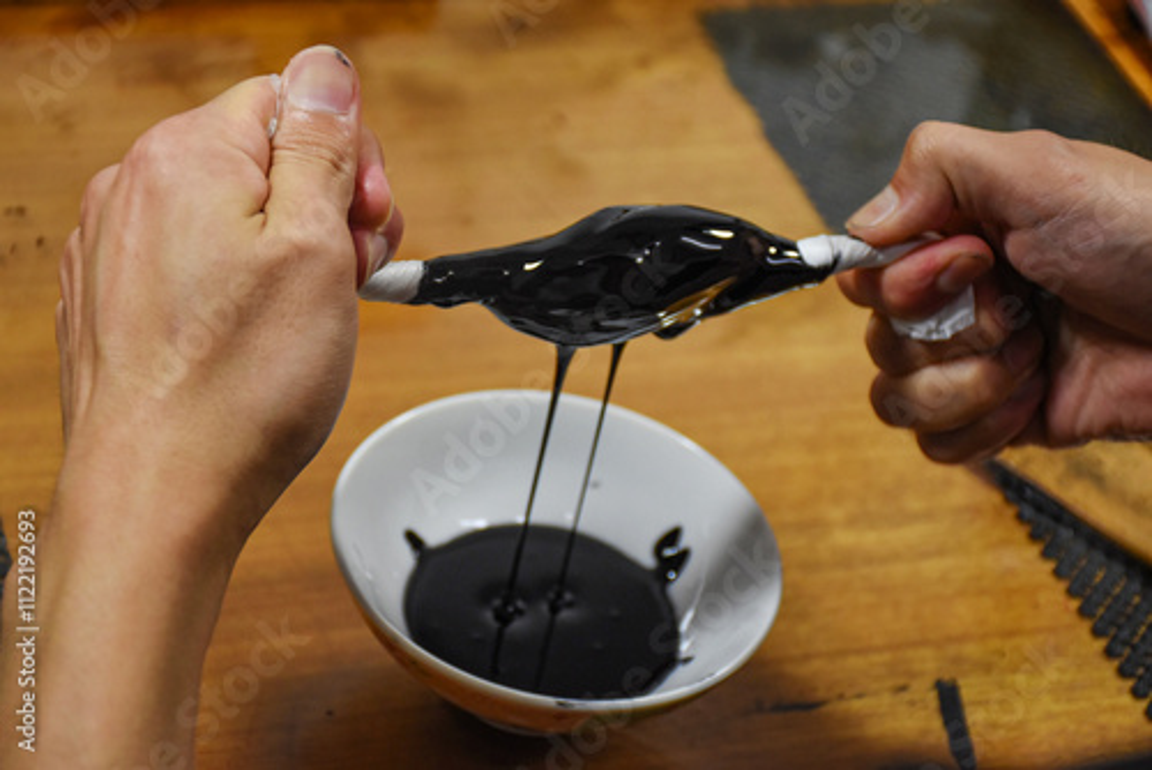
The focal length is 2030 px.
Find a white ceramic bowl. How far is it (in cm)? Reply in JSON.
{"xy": [623, 510], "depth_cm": 54.2}
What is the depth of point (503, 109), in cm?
70.8
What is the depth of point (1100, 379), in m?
0.58
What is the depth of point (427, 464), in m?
0.53
